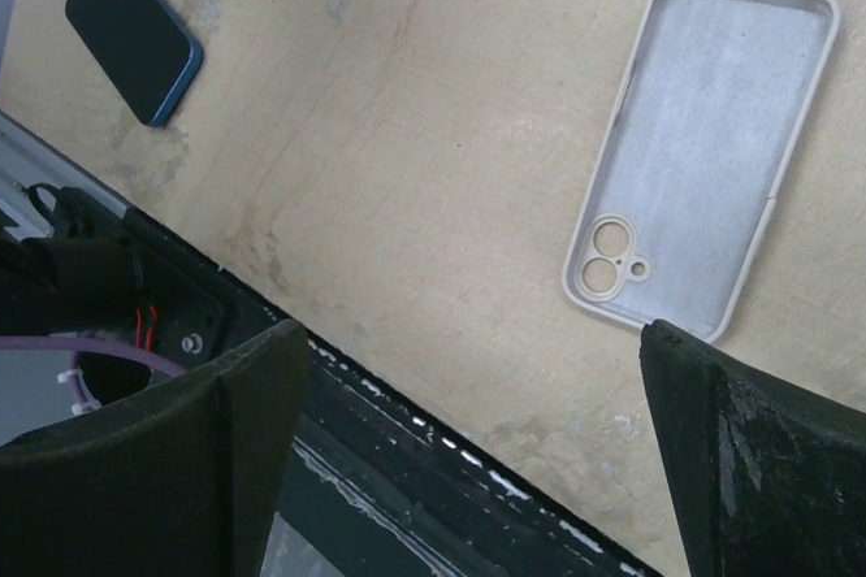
Left or right: where is the case at pixel <735, 34> relative to the jaws?
right
State whether the phone at pixel <142, 44> appears left or right of the gripper.
left
Along the approach axis, how far is the case at pixel <735, 34> ahead of the jaws? Round it.
15 cm
